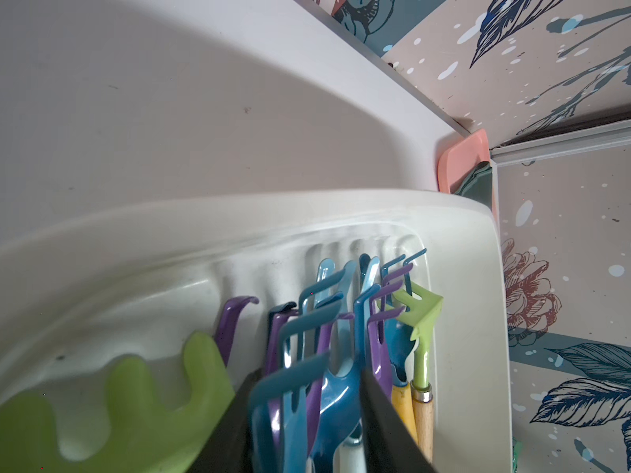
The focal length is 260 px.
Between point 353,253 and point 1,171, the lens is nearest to point 1,171.
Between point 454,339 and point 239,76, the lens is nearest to point 239,76.
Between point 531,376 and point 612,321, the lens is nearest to point 612,321.
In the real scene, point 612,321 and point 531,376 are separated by 21 cm, point to point.
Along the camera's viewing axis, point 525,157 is 68 cm out.
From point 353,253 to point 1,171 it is 18 cm.
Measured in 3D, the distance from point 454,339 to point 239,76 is 30 cm.
